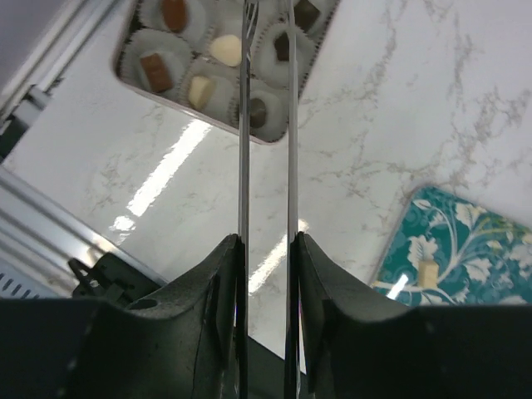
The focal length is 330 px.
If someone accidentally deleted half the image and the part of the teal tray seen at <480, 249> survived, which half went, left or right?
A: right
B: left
B
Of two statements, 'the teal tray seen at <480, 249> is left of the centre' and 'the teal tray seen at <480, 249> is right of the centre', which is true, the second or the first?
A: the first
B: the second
B
